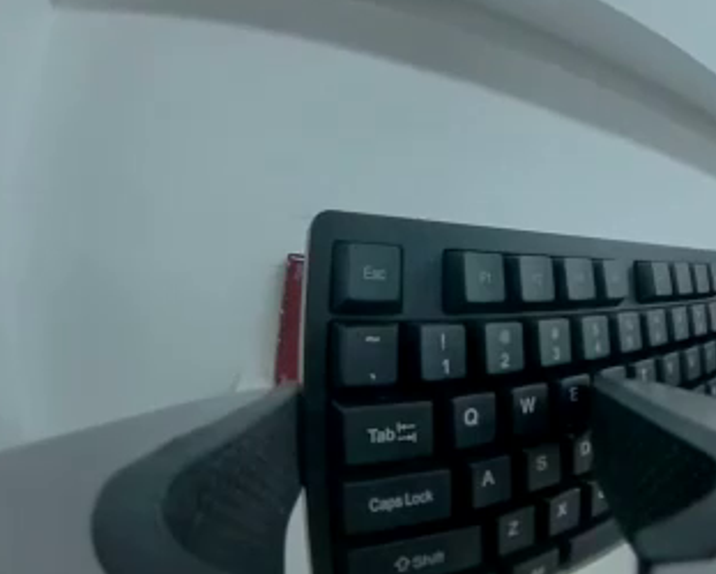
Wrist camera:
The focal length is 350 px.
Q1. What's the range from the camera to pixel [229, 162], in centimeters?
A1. 52.8

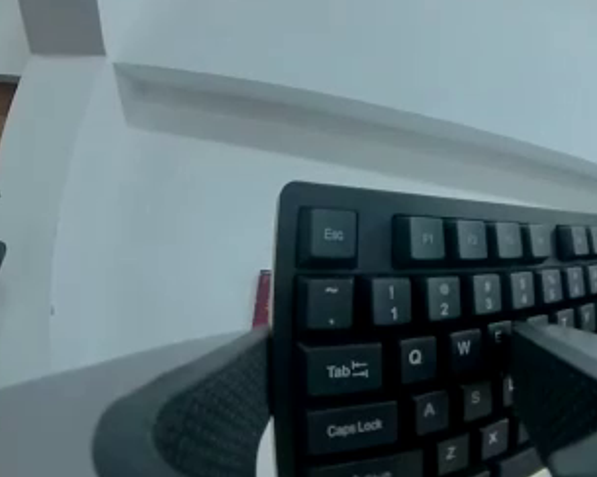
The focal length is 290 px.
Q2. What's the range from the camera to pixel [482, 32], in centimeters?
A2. 59.8

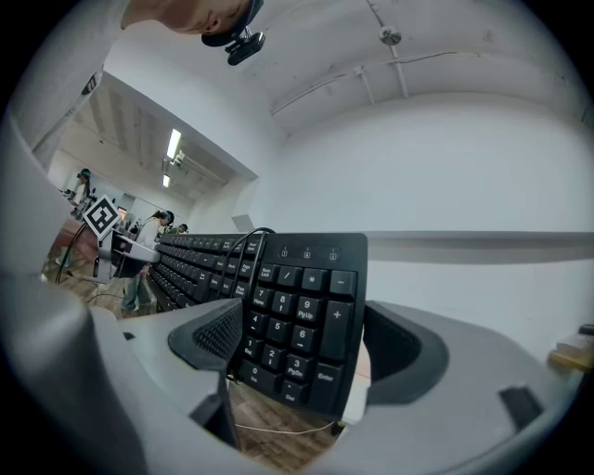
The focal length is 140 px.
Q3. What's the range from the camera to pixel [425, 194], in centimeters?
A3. 60.4

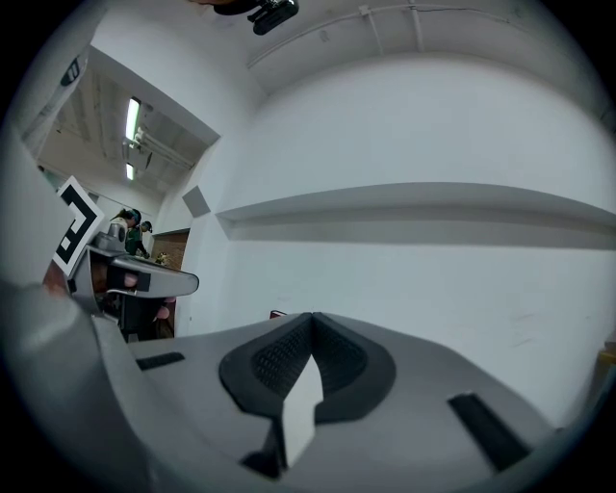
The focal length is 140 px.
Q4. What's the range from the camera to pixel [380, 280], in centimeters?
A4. 48.2

